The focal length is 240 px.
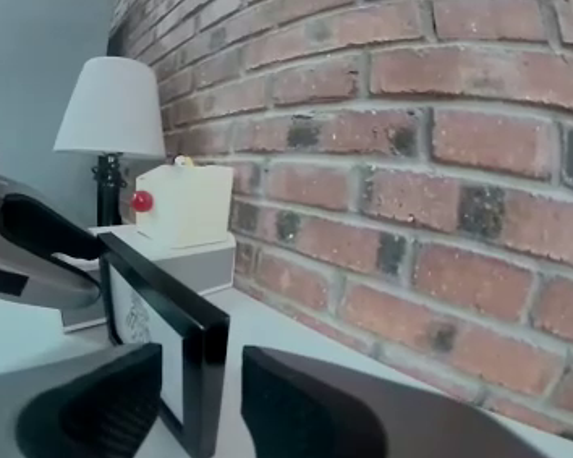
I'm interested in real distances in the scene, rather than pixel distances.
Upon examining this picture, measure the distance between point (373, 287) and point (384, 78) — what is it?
0.205m

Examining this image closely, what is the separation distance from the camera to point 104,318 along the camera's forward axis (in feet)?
0.653

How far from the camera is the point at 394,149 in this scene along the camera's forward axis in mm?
233

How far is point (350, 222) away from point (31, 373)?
0.270 metres

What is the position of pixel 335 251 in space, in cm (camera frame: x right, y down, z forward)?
(5.4, 2.4, 27.5)

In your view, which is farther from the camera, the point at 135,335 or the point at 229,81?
the point at 229,81

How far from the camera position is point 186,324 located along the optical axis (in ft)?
0.323

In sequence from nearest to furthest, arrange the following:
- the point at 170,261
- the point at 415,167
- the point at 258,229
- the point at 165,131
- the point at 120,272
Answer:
1. the point at 120,272
2. the point at 415,167
3. the point at 170,261
4. the point at 258,229
5. the point at 165,131

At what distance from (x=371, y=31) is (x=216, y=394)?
0.332m

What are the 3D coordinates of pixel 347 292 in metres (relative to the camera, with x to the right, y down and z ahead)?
(0.067, 0.067, 0.271)

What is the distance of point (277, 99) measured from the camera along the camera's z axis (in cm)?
29.4

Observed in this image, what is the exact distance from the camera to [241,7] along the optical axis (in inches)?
11.77

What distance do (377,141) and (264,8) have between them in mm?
250

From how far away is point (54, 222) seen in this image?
0.130 meters

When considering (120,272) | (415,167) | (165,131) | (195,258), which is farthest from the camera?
(165,131)

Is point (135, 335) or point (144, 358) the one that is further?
point (135, 335)

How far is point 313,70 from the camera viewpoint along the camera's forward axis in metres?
0.263

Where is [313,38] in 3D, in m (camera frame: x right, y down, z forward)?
(0.045, -0.222, 0.256)

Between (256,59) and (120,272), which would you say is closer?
(120,272)

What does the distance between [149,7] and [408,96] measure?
0.684 metres

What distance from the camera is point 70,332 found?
0.169m

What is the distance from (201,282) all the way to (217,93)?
0.962ft

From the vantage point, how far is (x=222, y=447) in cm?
12.5
